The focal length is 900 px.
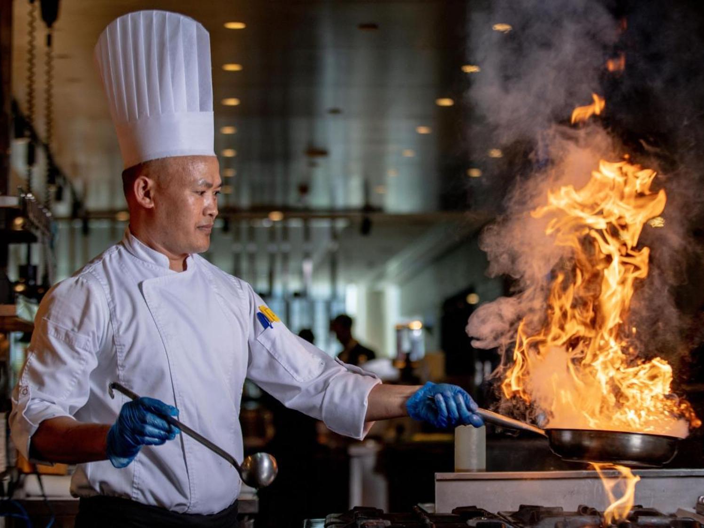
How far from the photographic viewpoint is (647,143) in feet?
16.0

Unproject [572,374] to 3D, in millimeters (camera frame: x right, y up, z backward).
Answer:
(748, -376, -3017)

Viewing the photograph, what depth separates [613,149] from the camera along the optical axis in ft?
14.7

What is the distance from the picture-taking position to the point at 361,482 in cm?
668

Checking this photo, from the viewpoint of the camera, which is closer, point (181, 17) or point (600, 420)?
point (181, 17)

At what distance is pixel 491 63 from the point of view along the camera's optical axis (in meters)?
6.35

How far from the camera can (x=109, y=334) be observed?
2024 millimetres

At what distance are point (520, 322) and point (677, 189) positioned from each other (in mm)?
1550

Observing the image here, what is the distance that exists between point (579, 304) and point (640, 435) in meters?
1.15

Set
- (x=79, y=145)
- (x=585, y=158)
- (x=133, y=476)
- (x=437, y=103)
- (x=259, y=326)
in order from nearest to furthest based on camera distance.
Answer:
1. (x=133, y=476)
2. (x=259, y=326)
3. (x=585, y=158)
4. (x=437, y=103)
5. (x=79, y=145)

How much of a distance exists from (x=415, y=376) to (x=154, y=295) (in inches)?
249

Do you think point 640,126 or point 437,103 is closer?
point 640,126

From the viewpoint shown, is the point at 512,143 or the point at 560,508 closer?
the point at 560,508

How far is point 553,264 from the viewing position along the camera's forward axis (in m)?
3.66

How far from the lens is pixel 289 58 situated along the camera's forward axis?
6.85 metres

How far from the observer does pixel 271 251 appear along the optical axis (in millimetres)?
17302

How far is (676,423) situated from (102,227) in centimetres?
1295

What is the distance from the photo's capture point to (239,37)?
20.9 feet

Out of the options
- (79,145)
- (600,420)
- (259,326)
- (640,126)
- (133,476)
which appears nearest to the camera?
(133,476)

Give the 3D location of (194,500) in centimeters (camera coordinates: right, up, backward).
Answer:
(-35, -53, -201)

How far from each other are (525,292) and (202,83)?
1765 millimetres

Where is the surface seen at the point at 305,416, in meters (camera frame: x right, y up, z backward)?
(-0.32, -1.07, -6.30)

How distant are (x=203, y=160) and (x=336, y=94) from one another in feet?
18.8
